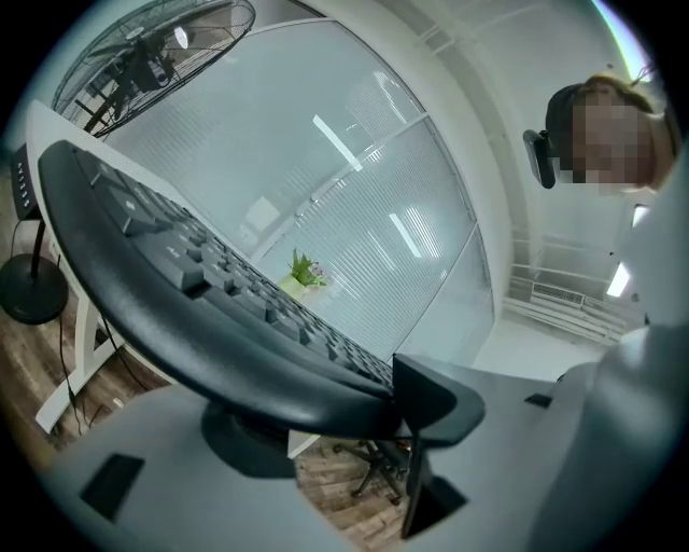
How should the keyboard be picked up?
Grip it firmly by its edge or frame, avoiding pressing the keys, and keep it level while lifting.
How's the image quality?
It's a heavily curved fisheye view with dark corners, and one person's face is pixelated.
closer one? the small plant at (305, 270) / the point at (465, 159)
The small plant at (305, 270).
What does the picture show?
A wide fisheye view of an office with a black keyboard close up, a fan, frosted or blind-covered glass panels, a plant with flowers, and a person in a cap at the right.
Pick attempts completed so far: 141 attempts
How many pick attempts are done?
141 attempts
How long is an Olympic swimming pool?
50 metres
